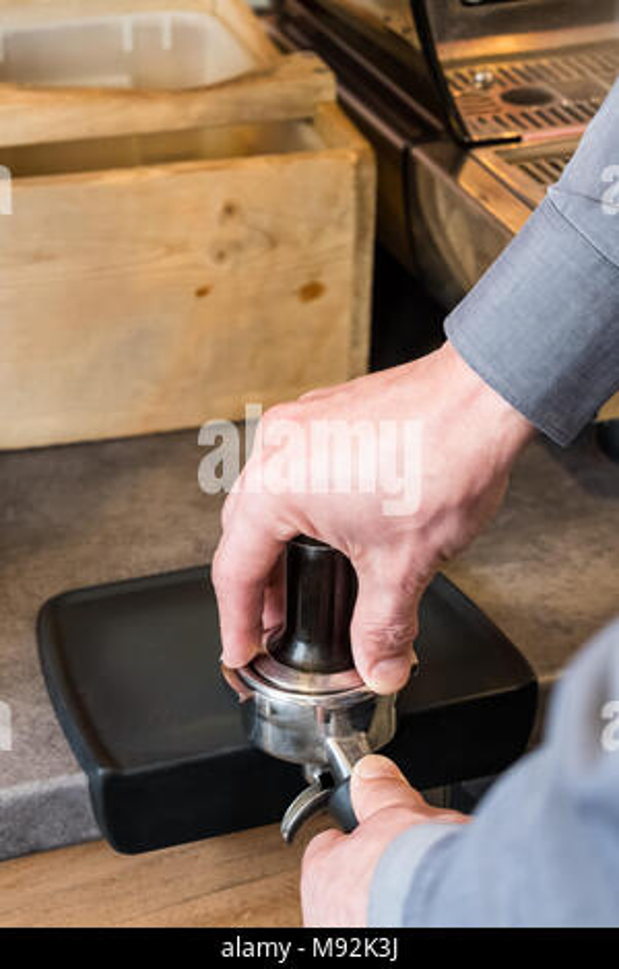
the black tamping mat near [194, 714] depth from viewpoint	96.0 cm
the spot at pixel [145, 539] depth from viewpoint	112.5 cm
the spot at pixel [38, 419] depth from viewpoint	116.6 cm
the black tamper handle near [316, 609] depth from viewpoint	91.9 cm
